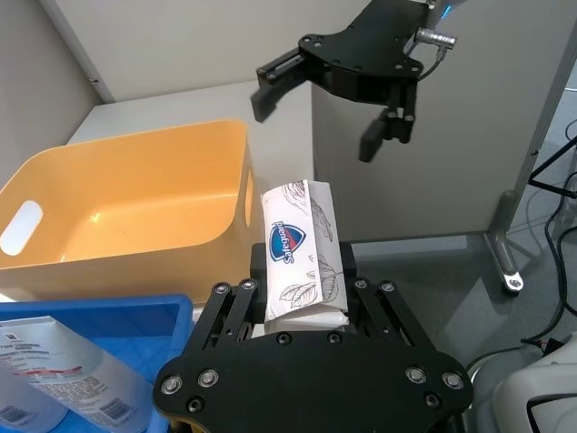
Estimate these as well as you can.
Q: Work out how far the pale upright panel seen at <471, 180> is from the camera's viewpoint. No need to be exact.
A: 41 in
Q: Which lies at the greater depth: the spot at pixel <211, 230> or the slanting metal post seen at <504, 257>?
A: the slanting metal post seen at <504, 257>
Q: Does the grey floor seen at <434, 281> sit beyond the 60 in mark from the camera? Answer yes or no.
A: no
